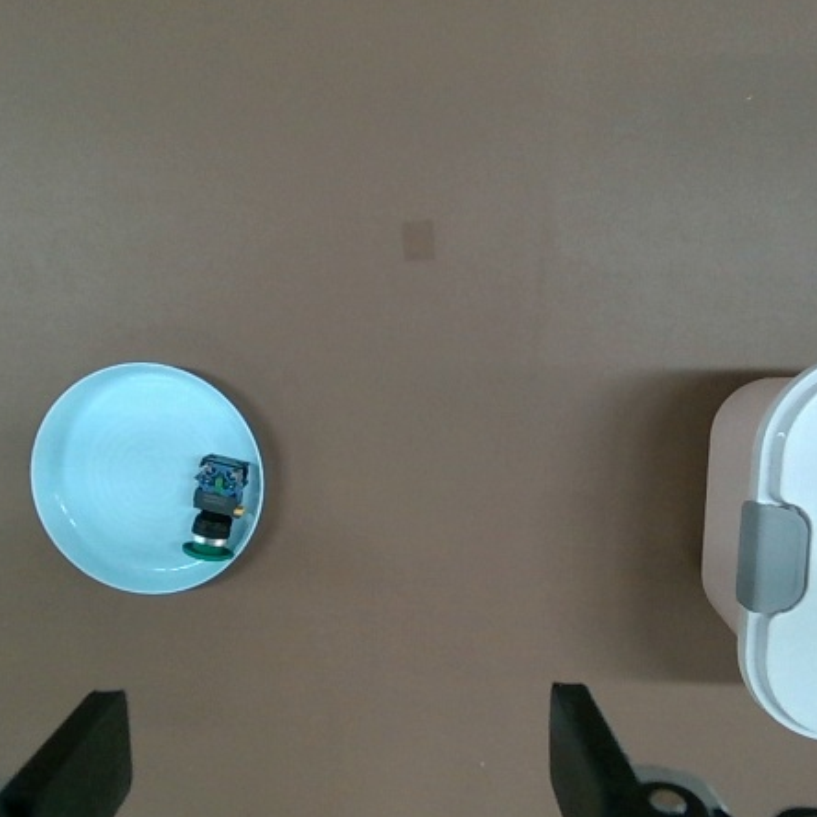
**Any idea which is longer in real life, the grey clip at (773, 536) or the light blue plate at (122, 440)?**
The light blue plate.

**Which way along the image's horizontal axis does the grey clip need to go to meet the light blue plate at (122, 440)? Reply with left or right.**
Left.

